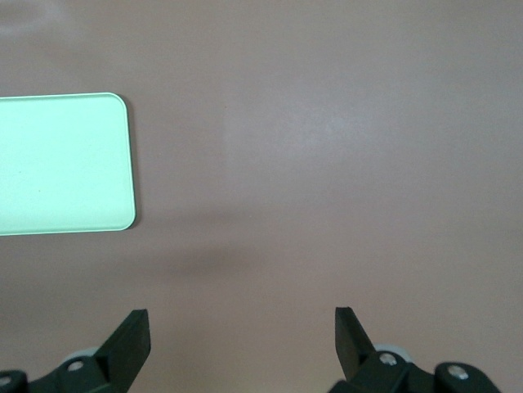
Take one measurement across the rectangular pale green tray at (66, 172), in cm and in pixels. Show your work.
Actual size ~ 26.7 cm
Edge pixels: (62, 95), (67, 232)
Size in pixels = sqrt((67 - 62)**2 + (232 - 95)**2) = 137 px
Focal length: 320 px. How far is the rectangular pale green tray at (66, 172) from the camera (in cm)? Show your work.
Depth = focal length * actual size / size in pixels = 320 * 26.7 / 137 = 62.4 cm
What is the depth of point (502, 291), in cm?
64.1
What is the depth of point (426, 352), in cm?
65.7
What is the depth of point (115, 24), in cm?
59.0
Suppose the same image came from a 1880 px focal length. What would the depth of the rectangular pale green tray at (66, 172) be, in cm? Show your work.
Depth = focal length * actual size / size in pixels = 1880 * 26.7 / 137 = 366.4 cm
